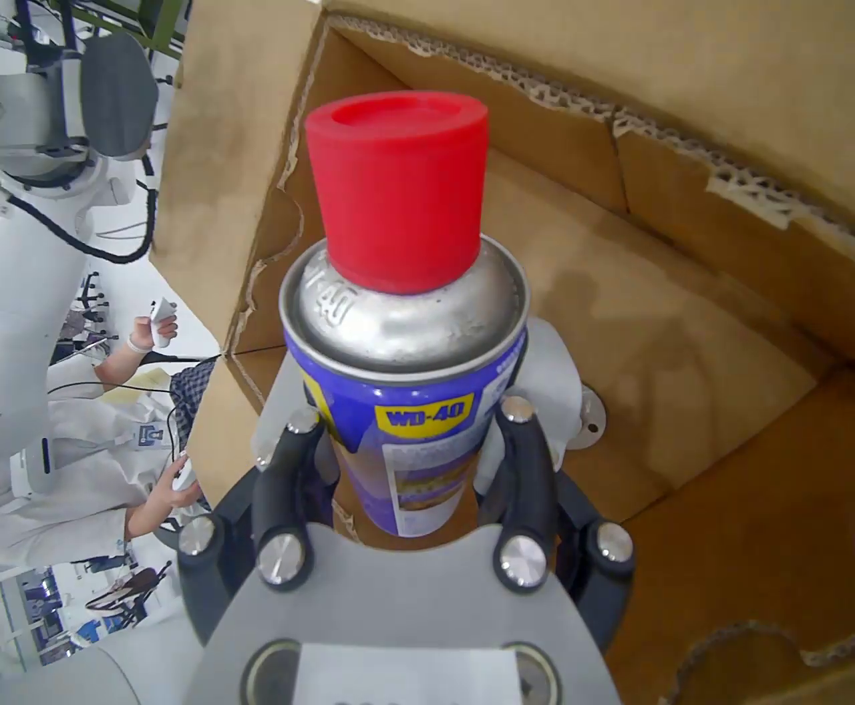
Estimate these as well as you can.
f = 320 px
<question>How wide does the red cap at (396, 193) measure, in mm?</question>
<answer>33</answer>
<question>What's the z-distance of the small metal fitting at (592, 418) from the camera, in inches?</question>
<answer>8.9</answer>
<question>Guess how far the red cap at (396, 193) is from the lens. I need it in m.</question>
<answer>0.055</answer>
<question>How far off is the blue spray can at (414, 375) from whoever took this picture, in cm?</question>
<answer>6.6</answer>
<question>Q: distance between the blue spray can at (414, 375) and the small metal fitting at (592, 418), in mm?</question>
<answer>214</answer>
